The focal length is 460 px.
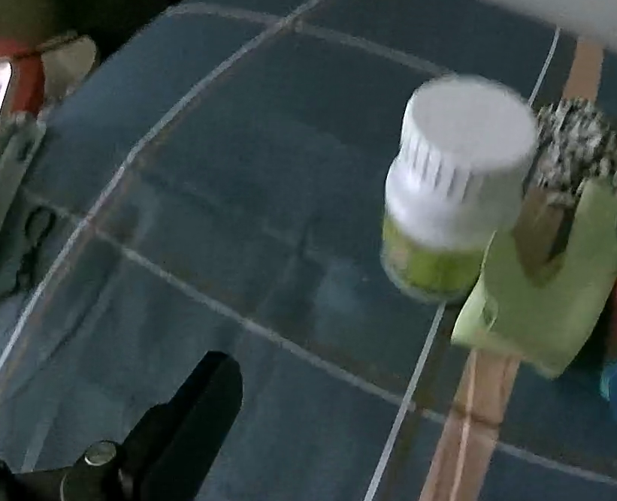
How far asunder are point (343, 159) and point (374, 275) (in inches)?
2.97

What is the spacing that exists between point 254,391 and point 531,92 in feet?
0.89

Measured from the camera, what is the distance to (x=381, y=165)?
0.865 ft

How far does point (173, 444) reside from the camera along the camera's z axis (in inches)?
3.21

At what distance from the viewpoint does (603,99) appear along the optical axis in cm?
28.8

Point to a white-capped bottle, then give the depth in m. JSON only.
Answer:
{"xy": [459, 181], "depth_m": 0.148}

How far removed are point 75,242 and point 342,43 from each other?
23.3cm

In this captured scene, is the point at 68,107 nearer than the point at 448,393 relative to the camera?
No

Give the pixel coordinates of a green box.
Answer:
[545, 290]

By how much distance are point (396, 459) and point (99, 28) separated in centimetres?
74.4

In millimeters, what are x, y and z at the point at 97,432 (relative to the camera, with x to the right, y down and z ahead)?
(-108, 87, 198)

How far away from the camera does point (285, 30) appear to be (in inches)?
13.28

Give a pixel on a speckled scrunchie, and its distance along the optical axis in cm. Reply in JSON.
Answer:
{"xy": [579, 155], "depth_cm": 22.7}

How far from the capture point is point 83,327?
0.23 meters

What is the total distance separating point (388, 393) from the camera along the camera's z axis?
201mm

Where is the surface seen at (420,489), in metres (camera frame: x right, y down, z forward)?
(0.043, 0.104, 0.177)

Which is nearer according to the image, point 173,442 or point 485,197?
point 173,442

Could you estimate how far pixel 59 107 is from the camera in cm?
31.9

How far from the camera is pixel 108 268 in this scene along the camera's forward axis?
240 mm

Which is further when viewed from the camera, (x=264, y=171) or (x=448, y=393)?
(x=264, y=171)
